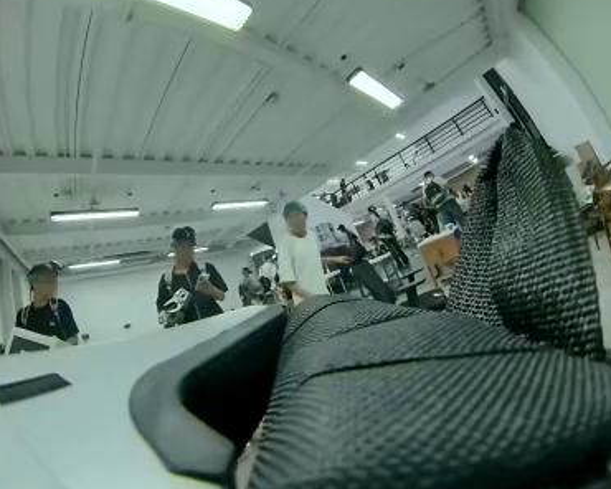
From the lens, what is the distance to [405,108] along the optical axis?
3635 millimetres

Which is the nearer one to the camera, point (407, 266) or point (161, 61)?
point (161, 61)

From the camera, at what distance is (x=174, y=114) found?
6.629 ft

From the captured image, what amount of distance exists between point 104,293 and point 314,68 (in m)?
5.93

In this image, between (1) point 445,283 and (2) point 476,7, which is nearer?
(2) point 476,7

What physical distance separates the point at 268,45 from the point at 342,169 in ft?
11.26

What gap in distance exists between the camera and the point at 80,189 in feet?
8.25

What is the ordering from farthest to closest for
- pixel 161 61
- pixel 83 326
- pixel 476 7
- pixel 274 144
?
1. pixel 83 326
2. pixel 274 144
3. pixel 476 7
4. pixel 161 61

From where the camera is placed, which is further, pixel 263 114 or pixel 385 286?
pixel 263 114

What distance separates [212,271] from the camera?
2.11m

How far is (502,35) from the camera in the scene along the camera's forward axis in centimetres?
196.7

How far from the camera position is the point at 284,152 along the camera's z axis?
3708 mm

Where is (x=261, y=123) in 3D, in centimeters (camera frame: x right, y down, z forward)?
(-53.1, -144.1, 271.1)

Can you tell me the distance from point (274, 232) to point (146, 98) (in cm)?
385.4

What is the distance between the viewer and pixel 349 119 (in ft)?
11.08

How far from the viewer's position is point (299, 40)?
167.1 centimetres

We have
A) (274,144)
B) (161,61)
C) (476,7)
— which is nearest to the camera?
(161,61)

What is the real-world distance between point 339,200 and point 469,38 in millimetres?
4166

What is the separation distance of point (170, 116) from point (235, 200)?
7.551 feet

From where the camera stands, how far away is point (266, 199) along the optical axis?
16.059 ft

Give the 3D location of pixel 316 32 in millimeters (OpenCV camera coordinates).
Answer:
(108, -1790, 1630)

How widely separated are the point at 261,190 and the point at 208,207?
1140 mm

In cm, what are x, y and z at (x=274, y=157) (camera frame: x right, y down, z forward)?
(-49.0, -136.8, 376.8)
